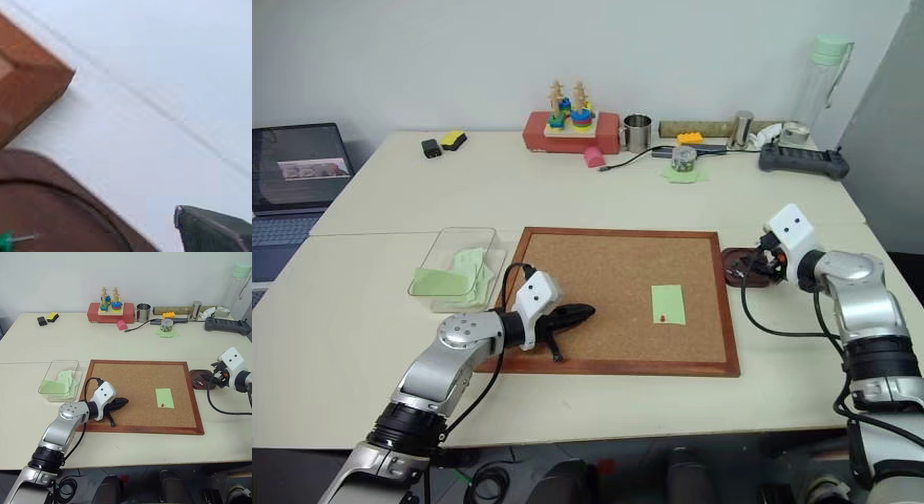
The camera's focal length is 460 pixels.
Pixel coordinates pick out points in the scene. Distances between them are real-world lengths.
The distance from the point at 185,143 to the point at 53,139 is 6.4 cm.
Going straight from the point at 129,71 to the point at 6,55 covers 6.6 cm.
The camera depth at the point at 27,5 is 22.5 cm.
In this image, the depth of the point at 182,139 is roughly 21.9 cm.
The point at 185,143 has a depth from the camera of 21.9 cm.
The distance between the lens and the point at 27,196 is 15.6 cm.
